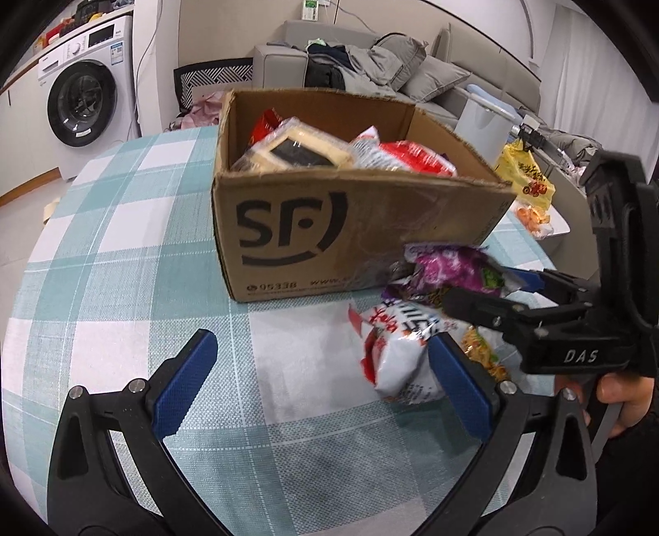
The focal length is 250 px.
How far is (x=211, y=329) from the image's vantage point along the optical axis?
155 millimetres

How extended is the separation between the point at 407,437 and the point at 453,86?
1843 millimetres

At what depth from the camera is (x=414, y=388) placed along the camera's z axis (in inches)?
4.24

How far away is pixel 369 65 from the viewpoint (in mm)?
1057

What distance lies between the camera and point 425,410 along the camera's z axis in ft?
0.450

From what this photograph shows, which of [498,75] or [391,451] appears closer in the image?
[391,451]

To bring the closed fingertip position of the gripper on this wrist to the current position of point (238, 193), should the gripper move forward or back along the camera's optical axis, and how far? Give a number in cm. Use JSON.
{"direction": "back", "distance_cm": 3.1}

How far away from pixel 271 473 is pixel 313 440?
33 millimetres

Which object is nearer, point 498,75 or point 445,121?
point 445,121

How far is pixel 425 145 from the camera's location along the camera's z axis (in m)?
0.229

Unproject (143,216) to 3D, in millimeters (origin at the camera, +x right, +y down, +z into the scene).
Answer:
(-183, -43, 212)

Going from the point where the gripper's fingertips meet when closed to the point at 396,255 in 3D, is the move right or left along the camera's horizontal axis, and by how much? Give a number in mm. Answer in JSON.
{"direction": "right", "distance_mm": 49}

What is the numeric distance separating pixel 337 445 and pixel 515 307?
0.123 metres

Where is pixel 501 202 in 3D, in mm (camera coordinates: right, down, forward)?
(129, -40, 148)

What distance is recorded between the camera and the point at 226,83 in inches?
53.06

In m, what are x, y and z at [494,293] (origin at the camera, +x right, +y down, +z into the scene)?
(0.109, 0.022, 0.134)

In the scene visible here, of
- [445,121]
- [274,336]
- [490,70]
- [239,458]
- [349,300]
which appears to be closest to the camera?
[239,458]

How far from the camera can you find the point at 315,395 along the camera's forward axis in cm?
13.9

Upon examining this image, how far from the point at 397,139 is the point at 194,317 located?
0.268 metres

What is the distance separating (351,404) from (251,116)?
0.246 m

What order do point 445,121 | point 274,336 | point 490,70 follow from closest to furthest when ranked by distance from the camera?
point 274,336
point 445,121
point 490,70

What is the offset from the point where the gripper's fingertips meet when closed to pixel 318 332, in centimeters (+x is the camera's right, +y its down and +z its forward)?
(-0.3, 1.5, 3.7)

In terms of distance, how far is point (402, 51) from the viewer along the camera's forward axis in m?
1.052

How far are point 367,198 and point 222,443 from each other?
0.156m

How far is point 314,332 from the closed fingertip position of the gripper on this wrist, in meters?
0.039

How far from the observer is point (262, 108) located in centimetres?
20.1

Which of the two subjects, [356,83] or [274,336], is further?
[356,83]
